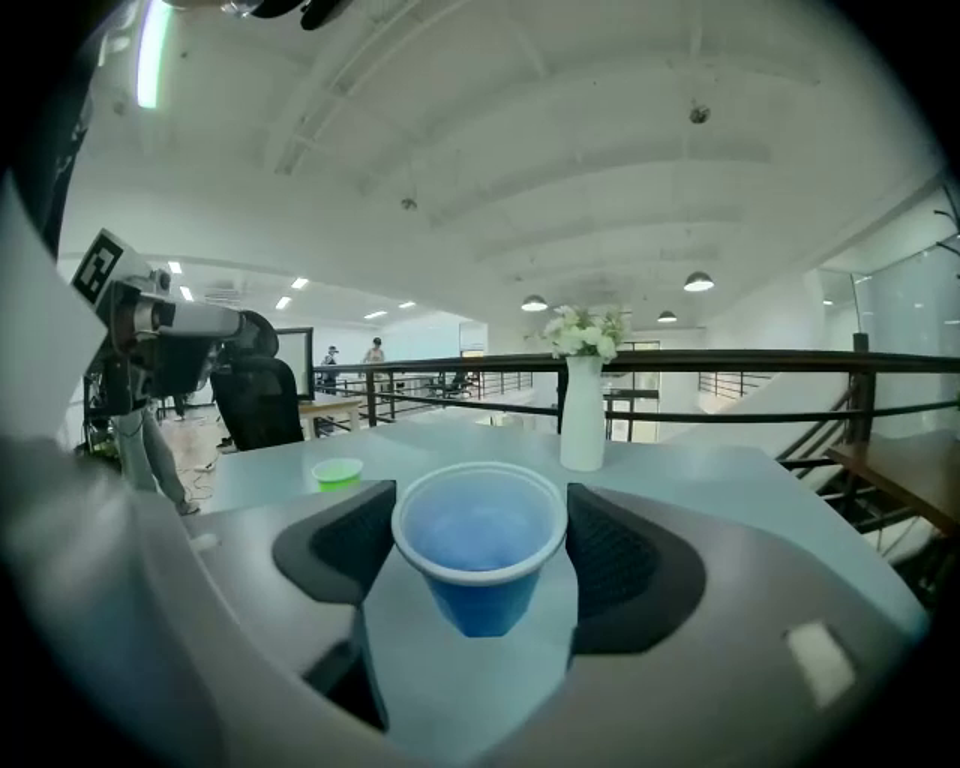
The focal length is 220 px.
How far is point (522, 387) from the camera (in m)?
7.564
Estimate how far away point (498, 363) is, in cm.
99.5
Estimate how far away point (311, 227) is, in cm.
215.8
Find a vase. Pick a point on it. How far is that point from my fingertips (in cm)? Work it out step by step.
Where the fingertips would meet: at (470, 476), depth: about 10.7 cm
Vase: at (585, 420), depth: about 43.3 cm
Ahead = object depth - fingertip depth = 43.3 - 10.7 = 32.6 cm
Right of the fingertips: about 21.5 cm
Down from the fingertips: about 5.0 cm
Total distance = sqrt(ahead^2 + right^2 + down^2) = sqrt(32.6^2 + 21.5^2 + 5.0^2) = 39.4 cm
